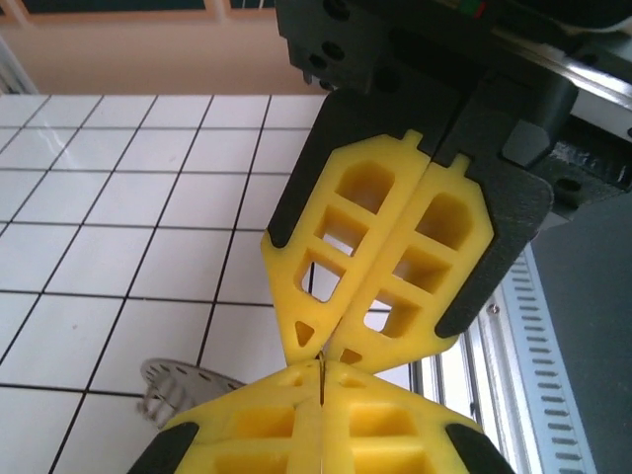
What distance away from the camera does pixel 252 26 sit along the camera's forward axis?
0.630 m

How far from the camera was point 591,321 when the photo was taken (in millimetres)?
375

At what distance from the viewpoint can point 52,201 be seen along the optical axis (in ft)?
1.706

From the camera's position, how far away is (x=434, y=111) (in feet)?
0.274

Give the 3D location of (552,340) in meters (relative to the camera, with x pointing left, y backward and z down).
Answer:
(-0.226, -0.366, 0.096)

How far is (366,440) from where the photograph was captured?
0.060 meters

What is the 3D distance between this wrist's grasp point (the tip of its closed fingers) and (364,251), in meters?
0.034

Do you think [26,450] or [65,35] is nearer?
[26,450]

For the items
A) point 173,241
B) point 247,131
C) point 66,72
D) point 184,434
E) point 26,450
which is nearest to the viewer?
point 184,434

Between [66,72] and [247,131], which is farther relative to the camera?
[66,72]

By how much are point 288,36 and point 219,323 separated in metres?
0.338

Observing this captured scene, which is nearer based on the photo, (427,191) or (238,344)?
(427,191)

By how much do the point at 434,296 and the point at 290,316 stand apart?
1.32 inches

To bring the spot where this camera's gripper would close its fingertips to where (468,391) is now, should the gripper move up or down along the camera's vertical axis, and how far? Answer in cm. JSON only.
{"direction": "down", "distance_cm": 10.0}

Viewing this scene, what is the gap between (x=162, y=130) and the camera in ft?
1.991

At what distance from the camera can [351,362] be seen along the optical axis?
9.5 centimetres

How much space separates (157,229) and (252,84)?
0.359 m

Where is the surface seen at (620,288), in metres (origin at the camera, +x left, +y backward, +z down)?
(-0.313, -0.395, 0.051)

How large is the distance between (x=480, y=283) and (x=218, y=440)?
61 mm

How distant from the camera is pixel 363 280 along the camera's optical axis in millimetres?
90

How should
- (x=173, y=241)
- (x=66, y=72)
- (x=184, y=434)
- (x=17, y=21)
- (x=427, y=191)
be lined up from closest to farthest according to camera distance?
(x=184, y=434) < (x=427, y=191) < (x=173, y=241) < (x=17, y=21) < (x=66, y=72)

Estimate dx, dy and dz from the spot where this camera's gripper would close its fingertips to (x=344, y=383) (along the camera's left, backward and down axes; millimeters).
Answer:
(-5, 13, -4)

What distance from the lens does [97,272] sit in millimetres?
445

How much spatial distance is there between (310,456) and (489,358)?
13.84 inches

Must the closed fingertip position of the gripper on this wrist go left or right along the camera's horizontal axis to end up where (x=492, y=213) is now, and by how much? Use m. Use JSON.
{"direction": "right", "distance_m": 0.037}

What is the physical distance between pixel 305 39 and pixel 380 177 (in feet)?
0.140

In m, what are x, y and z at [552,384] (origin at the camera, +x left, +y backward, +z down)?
(-0.210, -0.341, 0.128)
